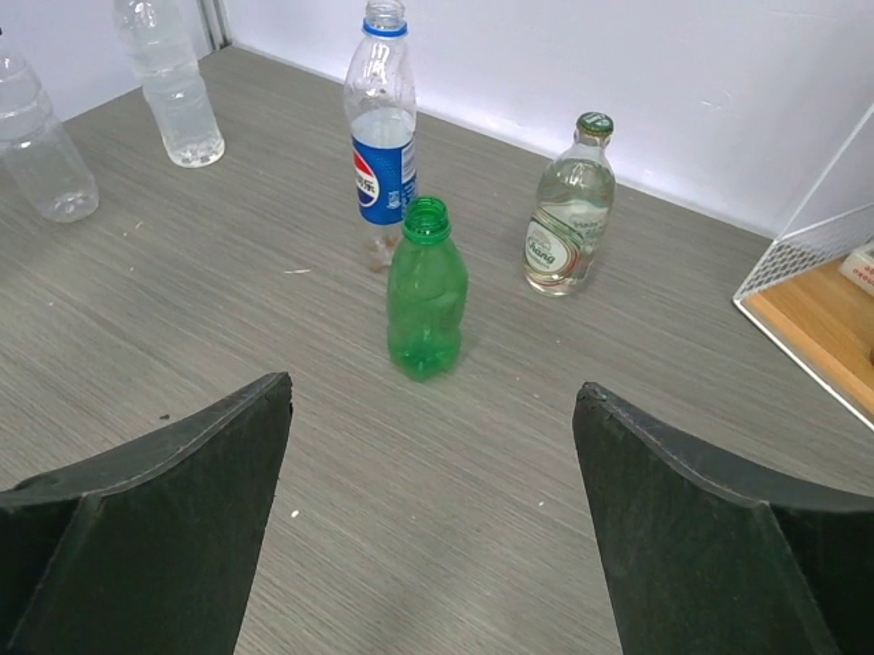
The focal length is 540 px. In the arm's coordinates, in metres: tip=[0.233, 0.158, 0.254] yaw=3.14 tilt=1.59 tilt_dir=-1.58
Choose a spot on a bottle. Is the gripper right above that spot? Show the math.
Bottle: at (578, 184)
Spot straight below the gripper: (423, 612)
Gap right in the picture ≈ 0.116 m
Gap up in the picture ≈ 0.278 m
Picture right, in the arm's axes = (cos(yaw), sin(yaw)) = (cos(3.14), sin(3.14)) = (-1.000, 0.002)
Picture up, in the arm's axes = (-sin(yaw), cos(yaw)) = (-0.002, -1.000)
Move = gap right × picture right + gap up × picture up = 0.116 × (-1.000, 0.002) + 0.278 × (-0.002, -1.000) = (-0.117, -0.278) m
Goal = tip + move = (0.233, 0.158) + (-0.117, -0.278) = (0.116, -0.120) m
Length of the move = √((-0.117)² + (-0.278)²) = 0.302 m
Lined up (within 0.02 m)? 0.302 ≥ 0.02, so no
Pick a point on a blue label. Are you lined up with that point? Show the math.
Blue label: at (384, 169)
Spot straight below the gripper: (423, 612)
Gap right in the picture ≈ -0.038 m
Gap up in the picture ≈ 0.290 m
Picture right, in the arm's axes = (cos(yaw), sin(yaw)) = (cos(3.14), sin(3.14)) = (-1.000, 0.002)
Picture up, in the arm's axes = (-sin(yaw), cos(yaw)) = (-0.002, -1.000)
Move = gap right × picture right + gap up × picture up = -0.038 × (-1.000, 0.002) + 0.290 × (-0.002, -1.000) = (0.037, -0.290) m
Goal = tip + move = (0.233, 0.158) + (0.037, -0.290) = (0.270, -0.132) m
Length of the move = √(0.037² + (-0.290)²) = 0.292 m
Lined up (within 0.02 m)? 0.292 ≥ 0.02, so no
